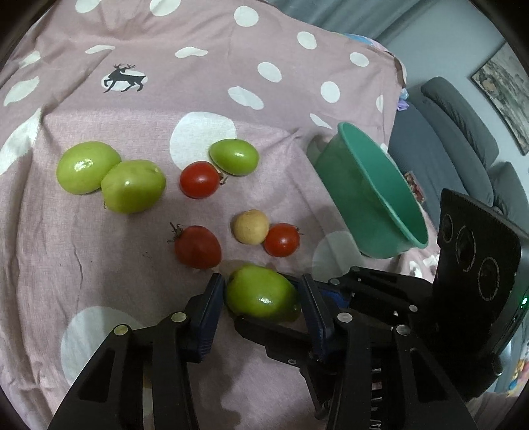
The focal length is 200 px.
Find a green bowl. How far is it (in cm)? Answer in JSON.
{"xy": [380, 185], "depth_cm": 32.3}
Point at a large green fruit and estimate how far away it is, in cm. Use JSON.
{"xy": [263, 294], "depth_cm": 10.7}
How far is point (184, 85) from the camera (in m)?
0.223
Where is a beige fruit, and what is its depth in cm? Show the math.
Position in the image: (250, 227)
Edges: (234, 236), (268, 219)
Size in pixels = √((268 - 234)² + (236 - 219)²) = 38 px
Real size ≈ 2.9 cm
Distance from the camera = focal length × real size / size in pixels = 200 × 2.9 / 38 = 15.3 cm
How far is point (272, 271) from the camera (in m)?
0.121
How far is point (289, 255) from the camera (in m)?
0.160
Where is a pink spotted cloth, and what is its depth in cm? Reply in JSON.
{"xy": [99, 265], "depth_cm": 9.4}
